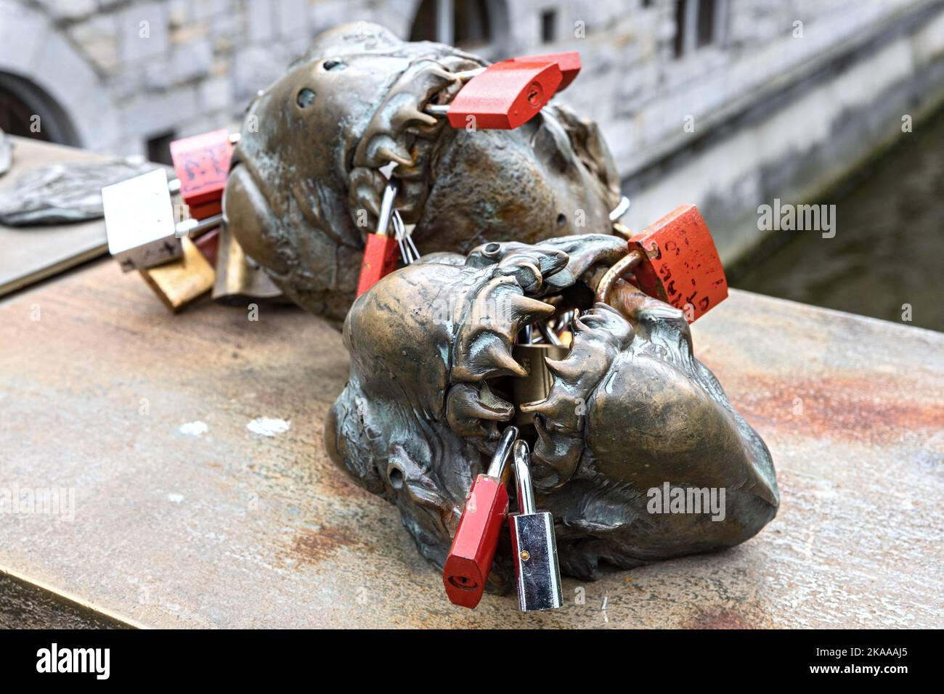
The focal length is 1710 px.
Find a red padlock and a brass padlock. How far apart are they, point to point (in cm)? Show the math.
Red padlock: pixel (478, 529), depth ~ 69.0 cm
Brass padlock: pixel (534, 370), depth ~ 74.6 cm
Difference across the image ~ 6.8 cm
Depth difference = 74.6 - 69.0 = 5.6 cm
Straight-line distance = sqrt(difference across the image**2 + depth difference**2) = sqrt(6.8**2 + 5.6**2) = 8.8 cm
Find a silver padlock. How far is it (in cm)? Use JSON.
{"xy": [532, 543], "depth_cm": 68.9}
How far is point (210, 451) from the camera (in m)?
0.90
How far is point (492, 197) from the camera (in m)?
0.85
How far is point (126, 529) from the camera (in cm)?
82.4
